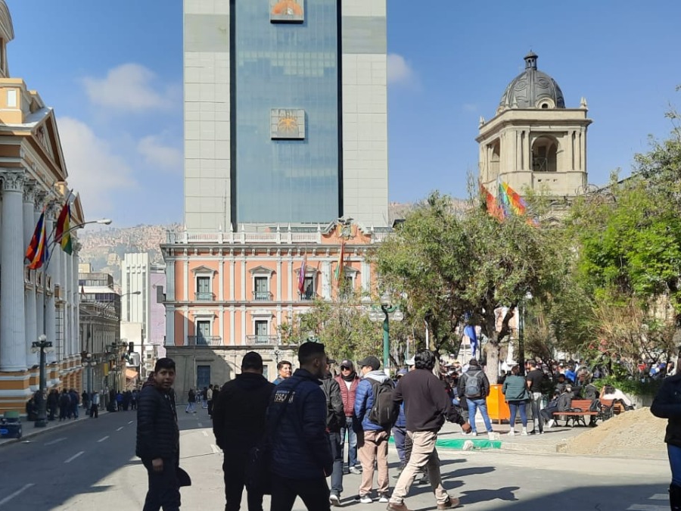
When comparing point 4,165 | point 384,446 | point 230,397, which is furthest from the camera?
point 4,165

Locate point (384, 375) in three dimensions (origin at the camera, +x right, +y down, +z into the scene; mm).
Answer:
(565, 1535, 12900)

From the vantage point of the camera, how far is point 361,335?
164 feet

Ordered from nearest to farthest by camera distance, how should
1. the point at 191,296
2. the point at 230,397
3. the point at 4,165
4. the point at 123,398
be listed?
1. the point at 230,397
2. the point at 4,165
3. the point at 123,398
4. the point at 191,296

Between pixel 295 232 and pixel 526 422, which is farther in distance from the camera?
pixel 295 232

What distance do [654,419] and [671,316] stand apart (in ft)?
51.4

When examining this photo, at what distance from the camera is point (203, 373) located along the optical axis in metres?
73.8

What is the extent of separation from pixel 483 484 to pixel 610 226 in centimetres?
1733

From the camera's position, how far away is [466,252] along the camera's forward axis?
2944 centimetres

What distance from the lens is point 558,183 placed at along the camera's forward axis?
76.9 m

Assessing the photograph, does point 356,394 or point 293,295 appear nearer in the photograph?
point 356,394

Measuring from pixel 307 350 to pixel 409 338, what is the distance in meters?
36.5

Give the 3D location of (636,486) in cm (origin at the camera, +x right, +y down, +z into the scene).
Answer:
(399, 311, 1359)

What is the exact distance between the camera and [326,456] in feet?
26.6

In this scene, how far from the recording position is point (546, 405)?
87.2ft

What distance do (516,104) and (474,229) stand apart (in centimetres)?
5251

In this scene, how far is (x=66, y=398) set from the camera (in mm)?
43255

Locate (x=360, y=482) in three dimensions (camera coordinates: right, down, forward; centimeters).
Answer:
(29, 333, 1483)

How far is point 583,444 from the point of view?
18.3 meters

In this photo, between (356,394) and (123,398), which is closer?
(356,394)

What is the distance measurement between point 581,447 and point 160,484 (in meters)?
10.6

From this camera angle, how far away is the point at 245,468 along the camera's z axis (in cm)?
977

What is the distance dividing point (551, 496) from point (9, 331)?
32.6m
